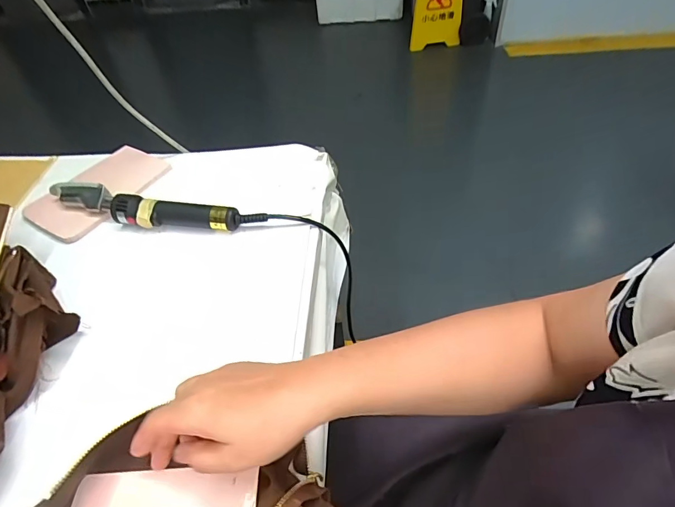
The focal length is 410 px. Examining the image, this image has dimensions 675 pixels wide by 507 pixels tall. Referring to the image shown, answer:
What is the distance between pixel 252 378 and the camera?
303mm

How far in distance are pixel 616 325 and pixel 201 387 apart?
28.5 cm

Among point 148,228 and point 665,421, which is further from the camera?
point 148,228

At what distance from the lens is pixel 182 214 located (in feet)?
1.690

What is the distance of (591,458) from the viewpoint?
225mm

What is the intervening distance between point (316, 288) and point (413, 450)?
0.233 meters

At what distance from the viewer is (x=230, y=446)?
280mm

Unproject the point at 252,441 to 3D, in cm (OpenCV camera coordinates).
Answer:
(-5.8, 12.7, 28.0)

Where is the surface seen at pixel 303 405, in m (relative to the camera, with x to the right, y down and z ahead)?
(-0.024, 0.107, 0.291)

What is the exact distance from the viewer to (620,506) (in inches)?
7.97

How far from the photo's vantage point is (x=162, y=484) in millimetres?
331

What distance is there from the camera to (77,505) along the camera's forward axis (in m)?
0.331

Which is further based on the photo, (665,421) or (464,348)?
(464,348)

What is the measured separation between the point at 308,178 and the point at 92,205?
28.6cm

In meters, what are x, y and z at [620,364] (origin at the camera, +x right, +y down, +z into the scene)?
(0.164, 0.064, 0.240)

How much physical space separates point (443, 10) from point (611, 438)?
277.3 centimetres

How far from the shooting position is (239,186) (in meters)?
0.601

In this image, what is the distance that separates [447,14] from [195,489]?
2.822 meters

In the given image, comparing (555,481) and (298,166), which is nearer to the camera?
(555,481)

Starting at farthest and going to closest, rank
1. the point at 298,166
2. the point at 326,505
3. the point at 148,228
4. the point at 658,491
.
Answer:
the point at 298,166 → the point at 148,228 → the point at 326,505 → the point at 658,491

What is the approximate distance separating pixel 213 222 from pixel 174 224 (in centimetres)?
5.3

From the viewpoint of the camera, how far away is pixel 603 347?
294 millimetres

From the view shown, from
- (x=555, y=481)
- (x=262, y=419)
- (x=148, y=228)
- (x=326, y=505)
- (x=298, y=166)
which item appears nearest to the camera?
(x=555, y=481)
